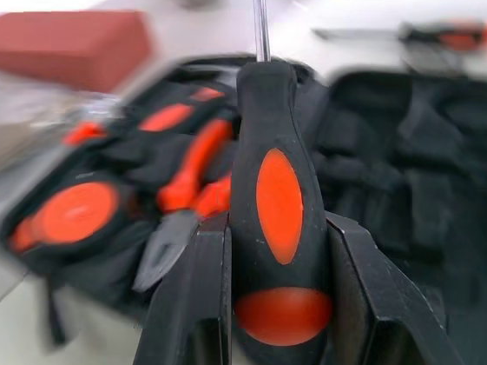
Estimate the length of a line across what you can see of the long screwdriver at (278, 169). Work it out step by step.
Real span ≈ 2.1 cm
Edge pixels: (232, 173), (312, 167)
Span in pixels = sqrt((312 - 232)^2 + (173 - 167)^2) = 80 px
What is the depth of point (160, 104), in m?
0.267
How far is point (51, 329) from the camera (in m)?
0.165
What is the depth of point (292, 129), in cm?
9.6
